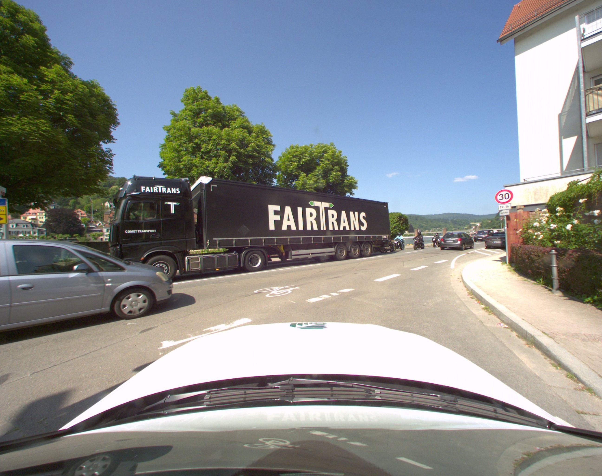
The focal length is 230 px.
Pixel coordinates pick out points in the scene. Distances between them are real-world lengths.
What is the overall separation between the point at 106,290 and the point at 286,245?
8210mm

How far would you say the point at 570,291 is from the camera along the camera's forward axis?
15.2 feet

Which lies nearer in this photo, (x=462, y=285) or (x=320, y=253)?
(x=462, y=285)

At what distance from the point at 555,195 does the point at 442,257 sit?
20.2 ft

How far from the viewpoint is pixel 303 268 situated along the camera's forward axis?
10.5m

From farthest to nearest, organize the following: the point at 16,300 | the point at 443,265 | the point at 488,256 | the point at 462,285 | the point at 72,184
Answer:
the point at 72,184, the point at 488,256, the point at 443,265, the point at 462,285, the point at 16,300

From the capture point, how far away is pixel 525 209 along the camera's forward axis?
9196 millimetres

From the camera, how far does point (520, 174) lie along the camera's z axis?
1145 cm

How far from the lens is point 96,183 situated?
14.2 meters

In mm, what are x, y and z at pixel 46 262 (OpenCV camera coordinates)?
(-4484, 436, 3898)

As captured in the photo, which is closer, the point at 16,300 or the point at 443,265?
the point at 16,300

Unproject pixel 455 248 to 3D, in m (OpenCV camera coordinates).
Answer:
(13.04, 1.04, 19.60)

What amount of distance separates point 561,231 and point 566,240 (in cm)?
36

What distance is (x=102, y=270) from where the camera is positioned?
13.8 feet

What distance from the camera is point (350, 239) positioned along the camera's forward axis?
570 inches

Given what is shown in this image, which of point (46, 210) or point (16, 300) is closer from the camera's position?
point (16, 300)

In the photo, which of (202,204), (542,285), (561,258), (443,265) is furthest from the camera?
(443,265)

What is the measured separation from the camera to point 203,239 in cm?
937

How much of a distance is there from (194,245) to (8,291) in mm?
5322

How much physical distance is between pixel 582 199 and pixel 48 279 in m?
11.9

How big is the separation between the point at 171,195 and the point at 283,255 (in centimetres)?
571

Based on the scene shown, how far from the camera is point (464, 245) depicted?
18.1 m

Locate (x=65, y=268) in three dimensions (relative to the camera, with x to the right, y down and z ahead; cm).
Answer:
(-409, 54, 384)
